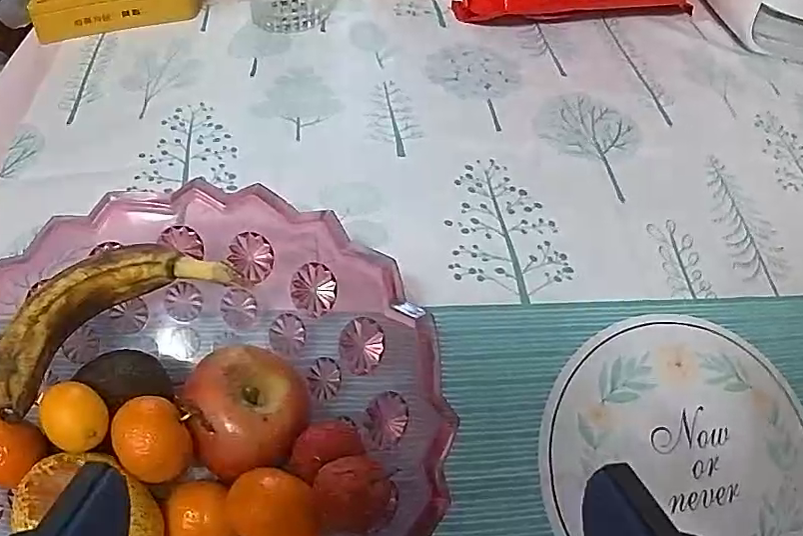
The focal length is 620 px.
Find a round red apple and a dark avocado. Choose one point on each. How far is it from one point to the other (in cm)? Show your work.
Round red apple: at (249, 412), depth ≈ 27.8 cm
Dark avocado: at (124, 377), depth ≈ 29.3 cm
Offset across the image ≈ 6.8 cm
Depth offset = 29.3 − 27.8 = 1.5 cm
Straight-line distance = √(offset across the image² + depth offset²) = √(6.8² + 1.5²) = 7.0 cm
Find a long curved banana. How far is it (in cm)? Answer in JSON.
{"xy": [84, 307], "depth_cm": 30.6}
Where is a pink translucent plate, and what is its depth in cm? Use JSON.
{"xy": [354, 267], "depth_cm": 31.7}
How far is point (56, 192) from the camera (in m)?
0.439
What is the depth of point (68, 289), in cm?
30.2
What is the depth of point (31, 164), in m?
0.458
